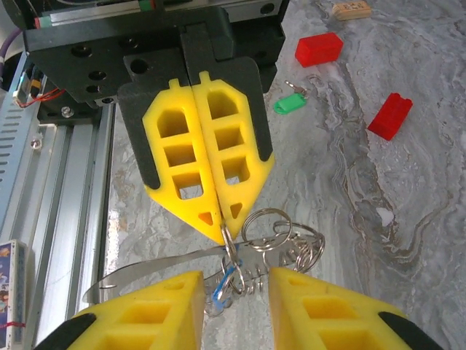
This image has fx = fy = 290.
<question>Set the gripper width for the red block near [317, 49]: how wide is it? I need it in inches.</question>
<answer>1.6 in or so.</answer>
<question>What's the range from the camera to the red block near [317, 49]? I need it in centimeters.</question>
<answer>Estimated at 40.1 cm.</answer>
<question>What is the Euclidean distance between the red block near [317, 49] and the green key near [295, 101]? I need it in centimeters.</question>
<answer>They're about 9.1 cm apart.</answer>
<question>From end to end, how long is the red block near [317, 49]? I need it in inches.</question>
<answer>Probably 2.7 in.</answer>
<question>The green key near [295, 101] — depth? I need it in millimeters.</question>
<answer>I'd say 380 mm.</answer>
